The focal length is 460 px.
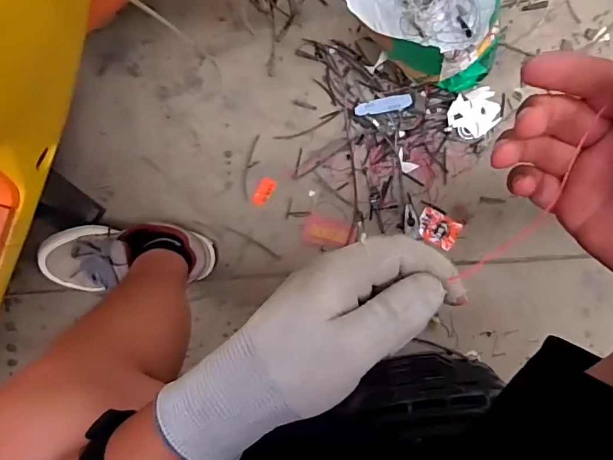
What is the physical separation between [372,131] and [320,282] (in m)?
0.572

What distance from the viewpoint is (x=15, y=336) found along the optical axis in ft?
2.767

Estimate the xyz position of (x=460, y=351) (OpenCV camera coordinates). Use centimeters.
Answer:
(26.1, 20.6, 77.2)

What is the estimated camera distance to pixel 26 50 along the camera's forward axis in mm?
393

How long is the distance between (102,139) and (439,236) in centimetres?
59.4

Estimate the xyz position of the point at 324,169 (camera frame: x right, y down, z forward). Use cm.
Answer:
(3.1, -10.3, 78.1)

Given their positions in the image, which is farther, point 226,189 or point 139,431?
point 226,189

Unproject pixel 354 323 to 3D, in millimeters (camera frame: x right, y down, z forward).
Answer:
(23, 45, 221)

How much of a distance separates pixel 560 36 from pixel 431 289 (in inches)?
27.10

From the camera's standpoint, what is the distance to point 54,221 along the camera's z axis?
0.765 m

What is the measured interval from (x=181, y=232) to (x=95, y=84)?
1.001 feet

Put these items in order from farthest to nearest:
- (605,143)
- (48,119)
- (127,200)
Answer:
(127,200), (48,119), (605,143)

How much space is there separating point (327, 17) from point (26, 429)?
0.701 meters

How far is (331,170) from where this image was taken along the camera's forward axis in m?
0.780

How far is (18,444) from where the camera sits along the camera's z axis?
323mm

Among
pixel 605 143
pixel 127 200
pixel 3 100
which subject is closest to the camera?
pixel 605 143

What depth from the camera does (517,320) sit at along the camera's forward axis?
2.491ft

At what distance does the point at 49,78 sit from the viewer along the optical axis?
1.603 ft

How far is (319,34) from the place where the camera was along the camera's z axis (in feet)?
2.510

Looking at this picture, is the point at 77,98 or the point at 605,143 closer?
the point at 605,143

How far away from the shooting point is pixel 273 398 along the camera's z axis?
0.222m

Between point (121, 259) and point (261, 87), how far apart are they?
1.164ft

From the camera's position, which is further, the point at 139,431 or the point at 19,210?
the point at 19,210
